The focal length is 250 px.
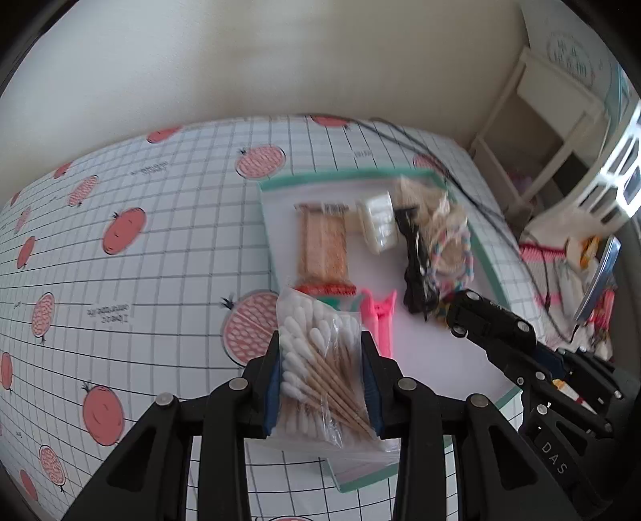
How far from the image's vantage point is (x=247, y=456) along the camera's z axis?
6.28 inches

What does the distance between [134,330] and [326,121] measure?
1.313ft

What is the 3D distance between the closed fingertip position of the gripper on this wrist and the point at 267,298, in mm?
102

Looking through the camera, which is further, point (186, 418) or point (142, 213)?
point (142, 213)

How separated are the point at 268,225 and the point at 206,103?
0.335 metres

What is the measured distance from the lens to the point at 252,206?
262 mm

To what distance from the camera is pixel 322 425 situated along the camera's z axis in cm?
9.3

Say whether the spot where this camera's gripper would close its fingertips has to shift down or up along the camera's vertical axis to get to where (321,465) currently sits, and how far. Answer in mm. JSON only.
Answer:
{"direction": "down", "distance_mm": 126}

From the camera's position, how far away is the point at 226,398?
0.220 feet

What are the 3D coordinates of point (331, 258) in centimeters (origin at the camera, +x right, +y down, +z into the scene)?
(1.1, -1.5, 21.4)

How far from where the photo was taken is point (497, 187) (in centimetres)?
38.9

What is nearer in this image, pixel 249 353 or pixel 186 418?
pixel 186 418

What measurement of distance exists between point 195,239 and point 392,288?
210 millimetres

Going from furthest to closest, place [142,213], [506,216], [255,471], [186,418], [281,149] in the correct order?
[506,216] > [281,149] > [142,213] > [255,471] > [186,418]

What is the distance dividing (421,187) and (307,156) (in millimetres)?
155

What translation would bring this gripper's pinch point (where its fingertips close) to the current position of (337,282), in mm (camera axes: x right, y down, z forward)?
(16, -29, 81)

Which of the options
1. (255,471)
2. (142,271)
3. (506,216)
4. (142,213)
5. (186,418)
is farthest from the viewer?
(506,216)

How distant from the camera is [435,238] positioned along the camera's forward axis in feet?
0.732

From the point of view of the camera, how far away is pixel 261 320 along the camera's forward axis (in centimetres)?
21.2

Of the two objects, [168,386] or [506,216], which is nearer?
[168,386]

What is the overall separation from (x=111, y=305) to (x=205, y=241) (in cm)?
13.1

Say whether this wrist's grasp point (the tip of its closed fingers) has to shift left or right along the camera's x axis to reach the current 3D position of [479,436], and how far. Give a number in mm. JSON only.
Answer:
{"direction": "right", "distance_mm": 45}

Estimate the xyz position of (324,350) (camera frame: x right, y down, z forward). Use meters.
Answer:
(0.002, 0.032, 0.103)

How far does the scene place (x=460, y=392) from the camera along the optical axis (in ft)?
0.649

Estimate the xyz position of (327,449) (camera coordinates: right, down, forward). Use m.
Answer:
(0.004, 0.086, 0.101)

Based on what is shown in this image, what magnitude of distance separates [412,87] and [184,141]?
1.396 ft

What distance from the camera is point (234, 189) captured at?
0.270 metres
